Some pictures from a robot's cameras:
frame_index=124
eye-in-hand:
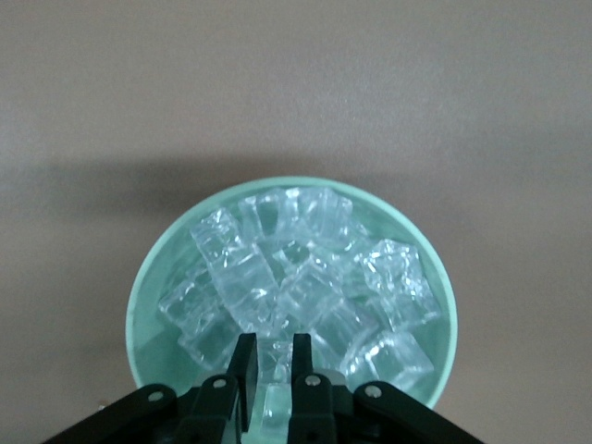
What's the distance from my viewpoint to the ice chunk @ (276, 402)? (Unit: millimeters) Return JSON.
{"estimate_mm": 180}
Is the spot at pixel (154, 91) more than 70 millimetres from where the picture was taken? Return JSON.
{"estimate": true}
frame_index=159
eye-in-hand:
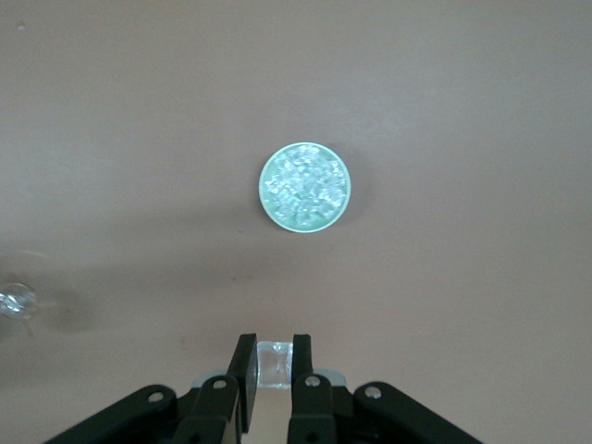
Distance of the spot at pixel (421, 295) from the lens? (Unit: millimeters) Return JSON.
{"estimate_mm": 614}
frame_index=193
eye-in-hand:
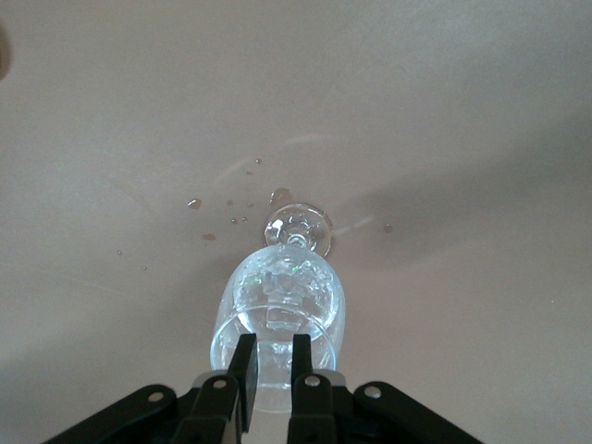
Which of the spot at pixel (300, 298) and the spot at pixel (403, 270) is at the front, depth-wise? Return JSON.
{"estimate": "spot at pixel (300, 298)"}
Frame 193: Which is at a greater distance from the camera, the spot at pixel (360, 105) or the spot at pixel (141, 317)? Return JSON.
{"estimate": "spot at pixel (141, 317)"}
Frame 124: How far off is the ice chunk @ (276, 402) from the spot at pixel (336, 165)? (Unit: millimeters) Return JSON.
{"estimate_mm": 125}
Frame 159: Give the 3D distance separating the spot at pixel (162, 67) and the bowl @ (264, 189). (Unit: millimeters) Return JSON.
{"estimate_mm": 251}
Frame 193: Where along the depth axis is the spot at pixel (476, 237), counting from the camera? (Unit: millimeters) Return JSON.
{"estimate_mm": 352}
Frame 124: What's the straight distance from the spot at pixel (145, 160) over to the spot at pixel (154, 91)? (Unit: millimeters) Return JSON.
{"estimate_mm": 34}
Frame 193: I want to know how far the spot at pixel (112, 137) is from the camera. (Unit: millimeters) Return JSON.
{"estimate_mm": 351}
